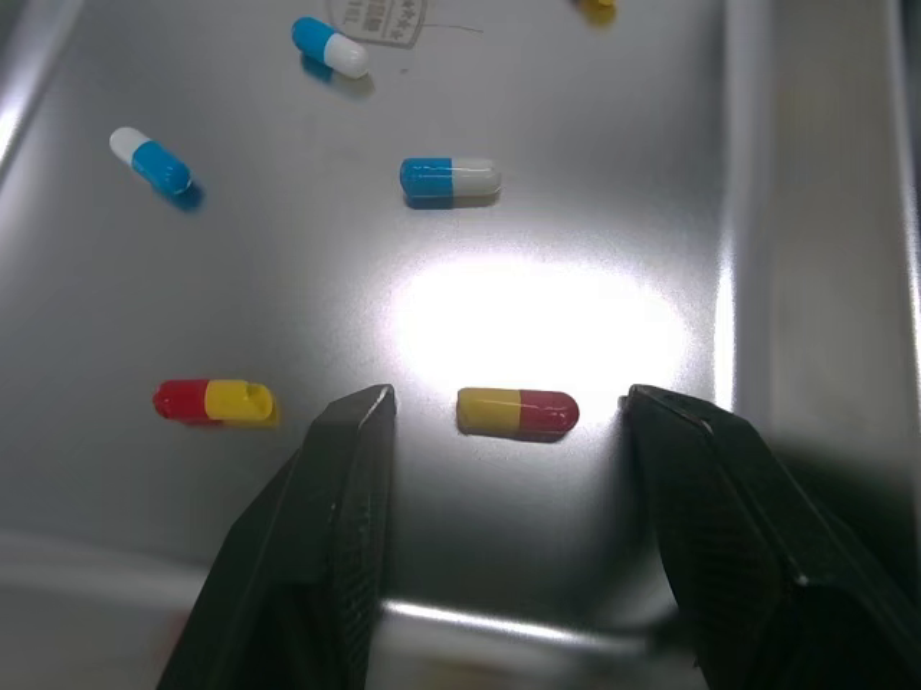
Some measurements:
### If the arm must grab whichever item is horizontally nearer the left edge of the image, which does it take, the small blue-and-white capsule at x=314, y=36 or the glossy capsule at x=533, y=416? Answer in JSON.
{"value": "the small blue-and-white capsule"}

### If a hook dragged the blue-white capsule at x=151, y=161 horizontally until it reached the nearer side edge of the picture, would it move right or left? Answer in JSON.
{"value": "left"}

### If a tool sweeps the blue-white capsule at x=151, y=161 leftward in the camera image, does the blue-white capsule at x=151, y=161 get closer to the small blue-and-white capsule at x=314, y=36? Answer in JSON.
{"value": "no"}

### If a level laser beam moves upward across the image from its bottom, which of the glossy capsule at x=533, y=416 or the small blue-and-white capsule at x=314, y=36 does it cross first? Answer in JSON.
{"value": "the glossy capsule"}

